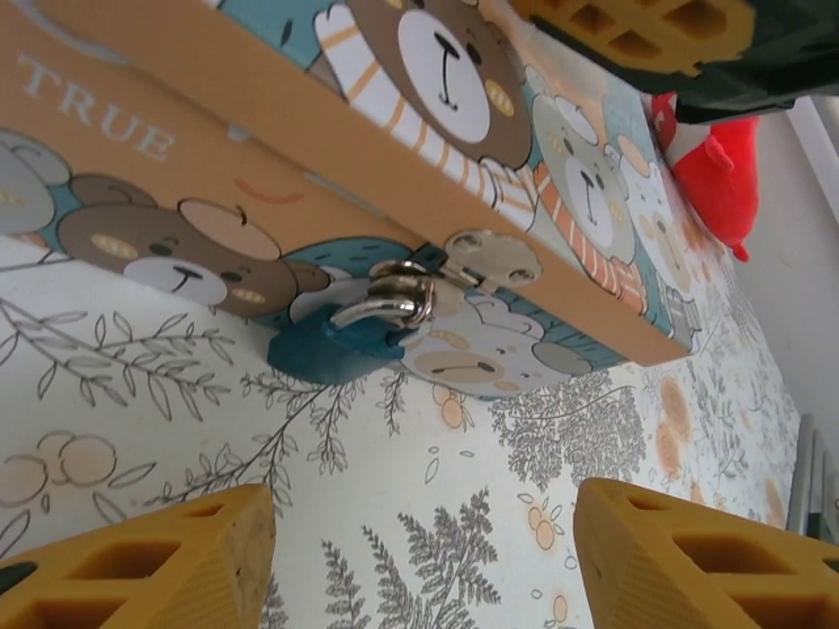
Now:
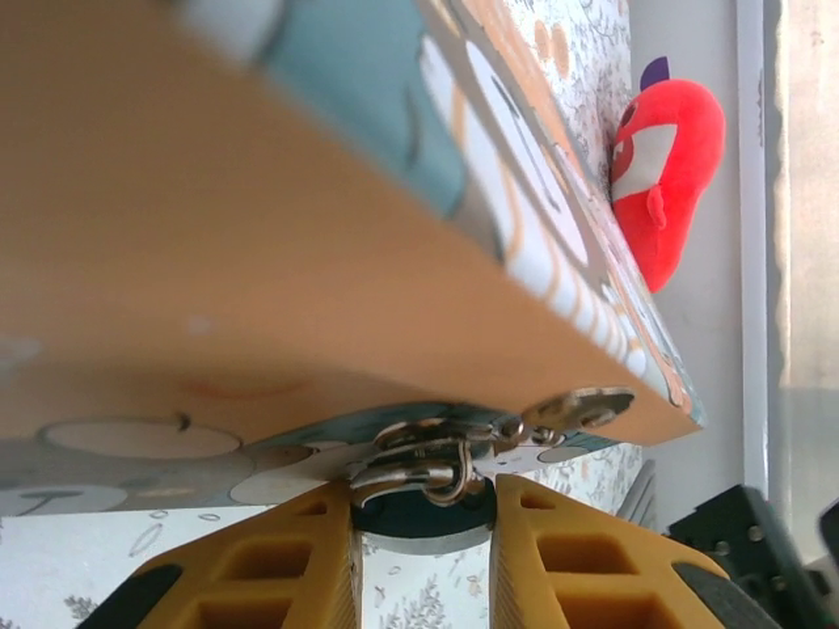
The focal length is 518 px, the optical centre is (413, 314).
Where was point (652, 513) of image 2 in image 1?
[830, 470]
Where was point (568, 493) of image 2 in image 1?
[736, 444]
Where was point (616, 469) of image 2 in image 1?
[776, 421]
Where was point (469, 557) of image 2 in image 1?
hidden
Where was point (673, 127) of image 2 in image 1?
hidden
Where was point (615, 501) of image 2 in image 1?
[788, 453]
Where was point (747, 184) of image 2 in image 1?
[796, 112]
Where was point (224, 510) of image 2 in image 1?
[475, 445]
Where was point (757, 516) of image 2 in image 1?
out of view
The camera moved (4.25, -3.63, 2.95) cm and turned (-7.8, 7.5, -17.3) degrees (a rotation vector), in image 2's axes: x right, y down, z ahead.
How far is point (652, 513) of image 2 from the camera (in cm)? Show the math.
Same point in image 1: (830, 470)
Lens distortion: small
Without the rotation = (830, 470) rotated by (7.8, -7.5, 17.3) degrees = (669, 479)
Disparity in y = 479 - 513 = -34 px
Pixels from centre = 479 - 314 = 165 px
Depth = (focal length * move down - pixels from centre * move ahead) / disparity = (518 * (-3.63) - 165 * 2.95) / (-34) = (-1880.34 - 486.75) / (-34) = -2367.09 / (-34) = 69.6 cm
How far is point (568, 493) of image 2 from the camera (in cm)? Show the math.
Same point in image 1: (736, 444)
Lens distortion: small
Without the rotation = (736, 444) rotated by (7.8, -7.5, 17.3) degrees = (604, 438)
Disparity in y = 438 - 493 = -55 px
Pixels from centre = 438 - 314 = 124 px
Depth = (focal length * move down - pixels from centre * move ahead) / disparity = (518 * (-3.63) - 124 * 2.95) / (-55) = (-1880.34 - 365.8) / (-55) = -2246.14 / (-55) = 40.8 cm
